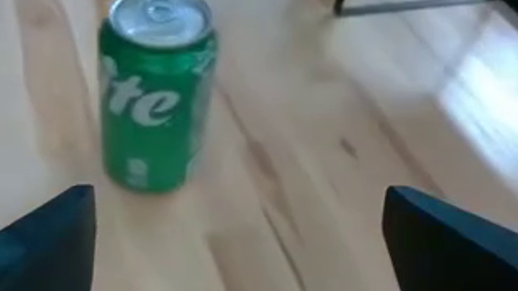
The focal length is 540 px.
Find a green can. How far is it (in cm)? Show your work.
Pixel: (158, 41)
Opposite edges: (101, 87), (211, 87)
Size in the image = 211 − 101 = 110 px
Physical size ≈ 5.8 cm
Depth = focal length × physical size ÷ size in the image = 540 × 5.8 ÷ 110 = 28.5 cm
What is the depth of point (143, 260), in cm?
31.3
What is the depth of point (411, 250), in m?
0.096
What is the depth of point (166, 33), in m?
0.265
